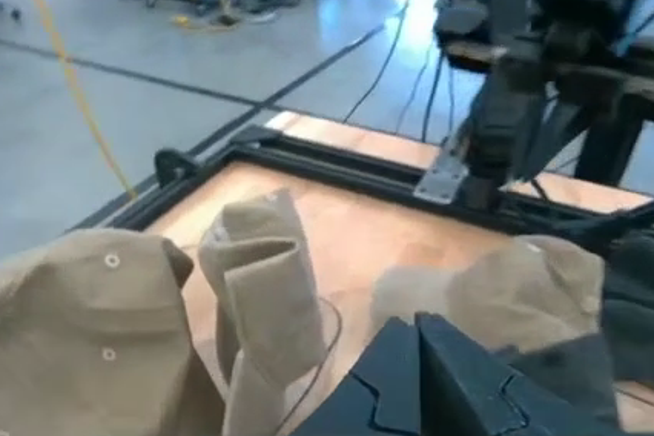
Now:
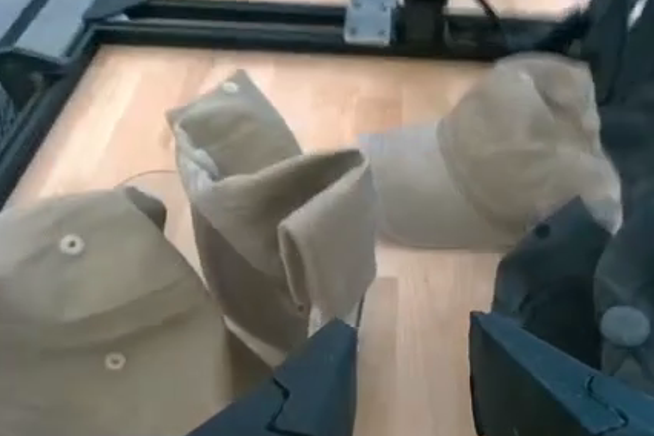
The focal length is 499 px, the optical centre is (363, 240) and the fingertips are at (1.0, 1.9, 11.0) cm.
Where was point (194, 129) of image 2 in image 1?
[232, 218]
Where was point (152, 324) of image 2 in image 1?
[140, 332]
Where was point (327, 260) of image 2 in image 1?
[251, 309]
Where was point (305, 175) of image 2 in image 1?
[258, 249]
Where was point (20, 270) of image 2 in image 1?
[74, 264]
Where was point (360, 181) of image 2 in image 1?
[287, 260]
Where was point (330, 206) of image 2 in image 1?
[262, 271]
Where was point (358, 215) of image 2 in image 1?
[283, 288]
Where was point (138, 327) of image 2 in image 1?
[130, 331]
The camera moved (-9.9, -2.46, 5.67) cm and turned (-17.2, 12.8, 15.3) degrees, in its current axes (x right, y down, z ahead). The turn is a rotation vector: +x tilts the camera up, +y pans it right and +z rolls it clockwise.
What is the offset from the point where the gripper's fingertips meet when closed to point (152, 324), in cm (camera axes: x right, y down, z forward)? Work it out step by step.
Match in image 1: (140, 332)
Lens distortion: small
Without the rotation = (140, 332) rotated by (17.2, -12.8, -15.3) degrees = (16, 261)
Parallax in x = 16 - 152 = -136 px
Pixels from centre = 16 - 363 = -347 px
Depth = (focal length × move right - pixels from centre × move ahead) / parallax = (499 × (-9.9) - (-347) × 5.67) / (-136) = (-4940.1 - (-1967.49)) / (-136) = -2972.61 / (-136) = 21.9 cm
Right of the camera = (x - centre x) × depth / focal length = (152 - 363) × 21.9 / 499 = -9.3 cm
Down from the camera = (y - centre y) × depth / focal length = (324 - 240) × 21.9 / 499 = 3.7 cm
Offset = (right, down, depth) - fingertips = (-9.3, 3.7, 21.9) - (1.0, 1.9, 11.0) = (-10.3, 1.8, 10.9) cm
Between the fingers? no
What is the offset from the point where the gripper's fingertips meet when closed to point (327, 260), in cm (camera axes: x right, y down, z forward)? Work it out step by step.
Match in image 1: (251, 309)
Lens distortion: small
Without the rotation = (251, 309) rotated by (17.2, -12.8, -15.3) degrees = (131, 204)
Parallax in x = 131 - 327 = -196 px
Pixels from centre = 131 - 363 = -232 px
Depth = (focal length × move right - pixels from centre × move ahead) / parallax = (499 × (-9.9) - (-232) × 5.67) / (-196) = (-4940.1 - (-1315.44)) / (-196) = -3624.66 / (-196) = 18.5 cm
Right of the camera = (x - centre x) × depth / focal length = (327 - 363) × 18.5 / 499 = -1.3 cm
Down from the camera = (y - centre y) × depth / focal length = (260 - 240) × 18.5 / 499 = 0.7 cm
Offset = (right, down, depth) - fingertips = (-1.3, 0.7, 18.5) - (1.0, 1.9, 11.0) = (-2.3, -1.2, 7.5) cm
Between the fingers? no
